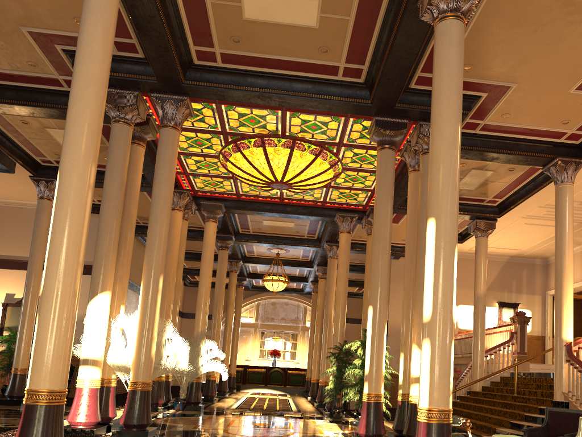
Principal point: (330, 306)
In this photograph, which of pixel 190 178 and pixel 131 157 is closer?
pixel 131 157

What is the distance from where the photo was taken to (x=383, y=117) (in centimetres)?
897

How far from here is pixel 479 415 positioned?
11.1 meters

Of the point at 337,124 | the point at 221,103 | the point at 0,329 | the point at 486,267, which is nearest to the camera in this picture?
the point at 221,103

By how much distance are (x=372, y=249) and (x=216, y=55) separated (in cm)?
413

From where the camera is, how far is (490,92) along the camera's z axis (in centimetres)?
861

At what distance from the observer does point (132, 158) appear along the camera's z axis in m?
9.39

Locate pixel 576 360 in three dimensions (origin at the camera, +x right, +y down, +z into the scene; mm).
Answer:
(4725, 1026, 9435)

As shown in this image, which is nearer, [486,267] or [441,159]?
[441,159]

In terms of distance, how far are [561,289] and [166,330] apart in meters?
7.74

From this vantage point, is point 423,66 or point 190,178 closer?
point 423,66

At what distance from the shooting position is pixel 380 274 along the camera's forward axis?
8.76 metres

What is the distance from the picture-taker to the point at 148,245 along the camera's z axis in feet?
27.7

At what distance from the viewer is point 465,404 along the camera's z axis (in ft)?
42.0

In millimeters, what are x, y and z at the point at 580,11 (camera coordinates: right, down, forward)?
(3305, -3958, 6639)

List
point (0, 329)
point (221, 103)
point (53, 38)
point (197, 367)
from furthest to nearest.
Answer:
1. point (0, 329)
2. point (197, 367)
3. point (221, 103)
4. point (53, 38)

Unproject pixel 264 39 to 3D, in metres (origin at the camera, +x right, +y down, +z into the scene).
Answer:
(-1.06, -4.07, 7.55)

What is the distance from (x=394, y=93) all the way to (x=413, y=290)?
11.7 feet

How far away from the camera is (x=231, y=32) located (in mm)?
7431

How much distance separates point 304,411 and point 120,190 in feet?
30.0

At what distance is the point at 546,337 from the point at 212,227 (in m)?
13.8

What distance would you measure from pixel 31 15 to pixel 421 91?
618 centimetres

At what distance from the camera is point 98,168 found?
13.0m
